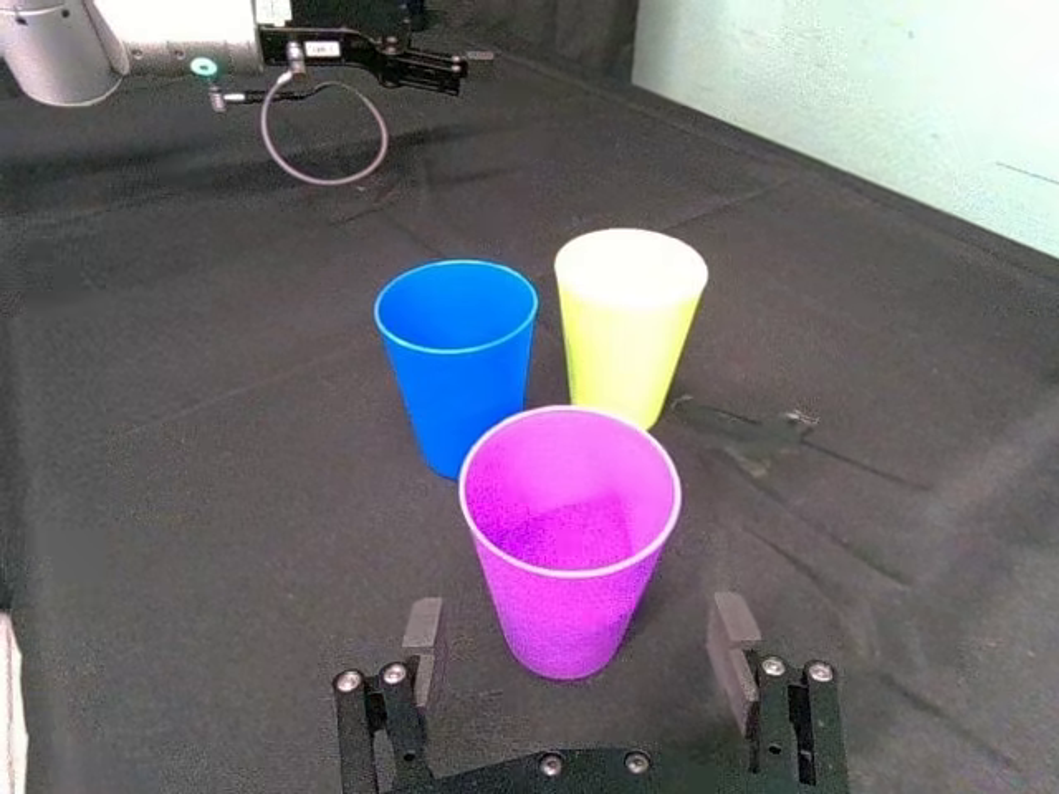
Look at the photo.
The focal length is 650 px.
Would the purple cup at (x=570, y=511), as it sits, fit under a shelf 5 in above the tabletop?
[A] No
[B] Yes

B

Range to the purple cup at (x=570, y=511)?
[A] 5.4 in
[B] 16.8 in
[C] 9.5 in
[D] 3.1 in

C

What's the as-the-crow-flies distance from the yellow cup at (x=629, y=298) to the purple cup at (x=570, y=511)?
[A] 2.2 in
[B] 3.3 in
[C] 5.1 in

B

